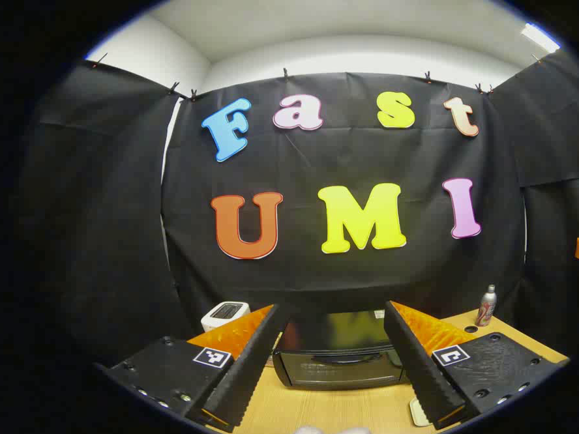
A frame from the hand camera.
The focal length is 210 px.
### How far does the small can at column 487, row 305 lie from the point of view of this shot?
about 35.7 centimeters

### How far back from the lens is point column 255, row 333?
about 10.2 centimeters

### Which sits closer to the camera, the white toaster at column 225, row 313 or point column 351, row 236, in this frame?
the white toaster at column 225, row 313

